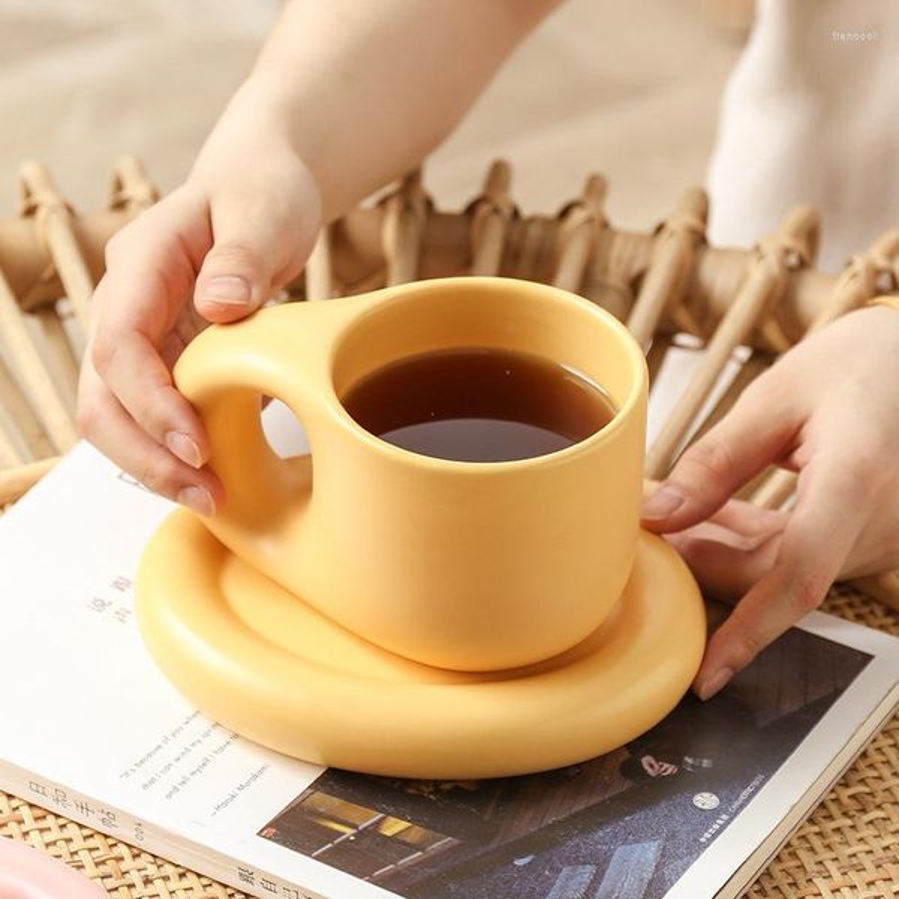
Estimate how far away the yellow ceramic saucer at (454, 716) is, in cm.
76.2
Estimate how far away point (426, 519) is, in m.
0.745
